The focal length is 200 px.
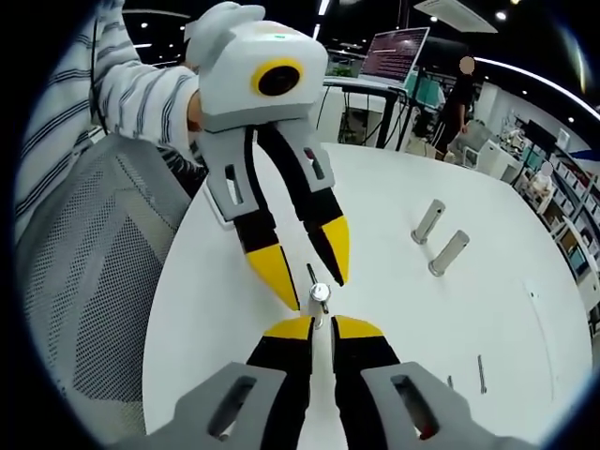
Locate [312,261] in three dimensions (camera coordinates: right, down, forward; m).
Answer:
(-0.001, 0.035, 0.214)

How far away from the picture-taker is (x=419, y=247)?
243 millimetres

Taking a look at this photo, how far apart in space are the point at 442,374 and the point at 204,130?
28.4cm

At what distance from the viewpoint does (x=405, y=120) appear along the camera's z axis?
1.456 m

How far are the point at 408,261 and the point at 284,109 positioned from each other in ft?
0.696

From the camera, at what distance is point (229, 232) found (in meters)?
0.232

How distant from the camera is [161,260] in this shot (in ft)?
0.678

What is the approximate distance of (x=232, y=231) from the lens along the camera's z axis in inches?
9.18

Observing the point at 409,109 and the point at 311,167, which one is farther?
the point at 409,109

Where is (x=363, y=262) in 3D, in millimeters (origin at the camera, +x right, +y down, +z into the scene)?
(56, 38, 217)

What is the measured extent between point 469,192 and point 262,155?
20.22 inches

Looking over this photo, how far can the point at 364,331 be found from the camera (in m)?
0.087

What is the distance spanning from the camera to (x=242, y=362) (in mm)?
130

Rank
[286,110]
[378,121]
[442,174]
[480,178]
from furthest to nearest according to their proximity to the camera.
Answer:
1. [378,121]
2. [480,178]
3. [442,174]
4. [286,110]

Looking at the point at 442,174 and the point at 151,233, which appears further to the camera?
the point at 442,174

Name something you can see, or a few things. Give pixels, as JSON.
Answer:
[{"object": "thin cotter pin", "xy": [310, 274]}, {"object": "mesh chair", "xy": [84, 282]}]

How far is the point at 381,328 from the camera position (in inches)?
6.44

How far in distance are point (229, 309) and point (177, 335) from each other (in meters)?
0.061
